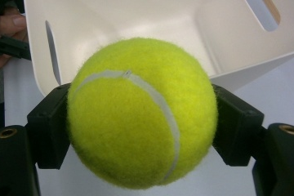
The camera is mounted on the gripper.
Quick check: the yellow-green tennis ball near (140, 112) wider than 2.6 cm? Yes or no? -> yes
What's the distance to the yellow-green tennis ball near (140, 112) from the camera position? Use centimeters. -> 6.2 cm.
